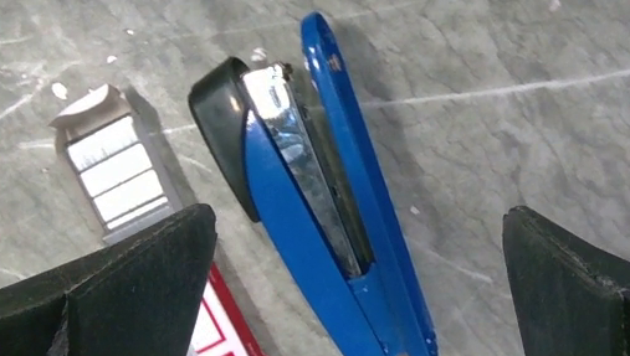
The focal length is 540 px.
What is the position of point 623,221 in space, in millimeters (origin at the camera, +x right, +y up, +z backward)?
(135, -19, -223)

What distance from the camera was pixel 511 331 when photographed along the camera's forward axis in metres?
0.238

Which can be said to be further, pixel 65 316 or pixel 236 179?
pixel 236 179

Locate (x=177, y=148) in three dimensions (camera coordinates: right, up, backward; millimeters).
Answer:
(-62, 14, -255)

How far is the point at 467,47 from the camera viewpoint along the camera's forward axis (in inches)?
8.91

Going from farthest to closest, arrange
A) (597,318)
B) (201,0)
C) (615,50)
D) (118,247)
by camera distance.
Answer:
(201,0)
(615,50)
(118,247)
(597,318)

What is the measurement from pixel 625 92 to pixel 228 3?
0.587 feet

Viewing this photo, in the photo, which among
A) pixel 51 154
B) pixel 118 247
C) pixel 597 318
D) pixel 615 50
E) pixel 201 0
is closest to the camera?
pixel 597 318

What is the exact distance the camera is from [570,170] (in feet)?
0.738

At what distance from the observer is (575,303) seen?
0.299ft

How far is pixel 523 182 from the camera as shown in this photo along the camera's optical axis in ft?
0.752

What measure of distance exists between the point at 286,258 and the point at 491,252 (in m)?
0.090

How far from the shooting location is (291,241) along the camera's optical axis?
0.224m

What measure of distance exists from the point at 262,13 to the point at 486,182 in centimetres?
12.5

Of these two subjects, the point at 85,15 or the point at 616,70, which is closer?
the point at 616,70

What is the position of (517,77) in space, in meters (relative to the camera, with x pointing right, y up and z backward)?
(0.088, 0.044, -0.224)

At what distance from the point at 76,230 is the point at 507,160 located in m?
0.202

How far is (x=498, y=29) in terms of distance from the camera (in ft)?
0.732

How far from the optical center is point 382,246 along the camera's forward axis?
0.213m

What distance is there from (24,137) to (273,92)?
0.128m

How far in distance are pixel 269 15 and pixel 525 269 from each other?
165mm

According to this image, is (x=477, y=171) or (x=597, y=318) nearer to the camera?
(x=597, y=318)

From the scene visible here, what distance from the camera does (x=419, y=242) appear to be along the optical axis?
0.789 ft
